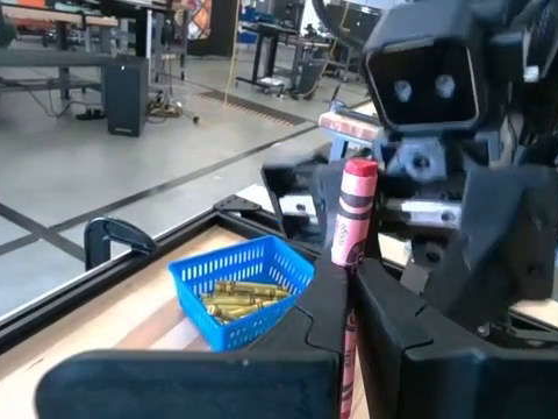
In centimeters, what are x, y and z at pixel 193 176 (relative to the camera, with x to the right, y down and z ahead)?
(-62.3, -24.4, 286.1)

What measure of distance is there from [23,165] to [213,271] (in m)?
2.621

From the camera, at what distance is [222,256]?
1.537ft

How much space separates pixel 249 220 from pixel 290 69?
5555 millimetres

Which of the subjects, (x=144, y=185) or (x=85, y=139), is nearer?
(x=144, y=185)

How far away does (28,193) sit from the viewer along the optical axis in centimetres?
227.9

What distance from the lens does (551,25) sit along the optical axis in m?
0.169

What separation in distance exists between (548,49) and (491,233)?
11.9 centimetres

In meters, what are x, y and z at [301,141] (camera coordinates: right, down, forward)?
(0.252, -0.727, 4.040)

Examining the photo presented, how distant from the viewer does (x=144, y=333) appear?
40.7cm

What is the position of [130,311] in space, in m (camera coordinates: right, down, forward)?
(-0.162, 0.113, 0.431)

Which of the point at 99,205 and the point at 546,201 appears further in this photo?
the point at 99,205

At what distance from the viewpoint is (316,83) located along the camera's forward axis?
5519mm

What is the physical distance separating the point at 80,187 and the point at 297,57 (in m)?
3.987

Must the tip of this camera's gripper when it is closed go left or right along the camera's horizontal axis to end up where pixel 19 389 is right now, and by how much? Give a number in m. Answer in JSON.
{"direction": "left", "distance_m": 0.238}

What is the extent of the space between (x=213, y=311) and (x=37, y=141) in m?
3.088

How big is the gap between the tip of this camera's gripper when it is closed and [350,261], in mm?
12

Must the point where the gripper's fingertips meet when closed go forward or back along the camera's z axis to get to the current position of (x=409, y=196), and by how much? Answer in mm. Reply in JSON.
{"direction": "forward", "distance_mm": 67}

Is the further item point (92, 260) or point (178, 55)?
point (178, 55)

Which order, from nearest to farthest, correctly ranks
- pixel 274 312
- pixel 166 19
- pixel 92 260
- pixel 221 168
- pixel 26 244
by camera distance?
pixel 274 312 → pixel 92 260 → pixel 26 244 → pixel 221 168 → pixel 166 19

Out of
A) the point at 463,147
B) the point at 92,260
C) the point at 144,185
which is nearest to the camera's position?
the point at 463,147

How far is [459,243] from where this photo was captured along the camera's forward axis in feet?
0.410

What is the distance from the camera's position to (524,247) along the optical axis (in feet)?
0.430

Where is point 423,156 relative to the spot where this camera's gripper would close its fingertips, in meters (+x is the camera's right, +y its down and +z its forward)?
(0.045, -0.044, 0.058)

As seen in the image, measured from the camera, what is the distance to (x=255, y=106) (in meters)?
5.059

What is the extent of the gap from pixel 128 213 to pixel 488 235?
7.654 feet

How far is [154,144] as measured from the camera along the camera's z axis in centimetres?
329.1
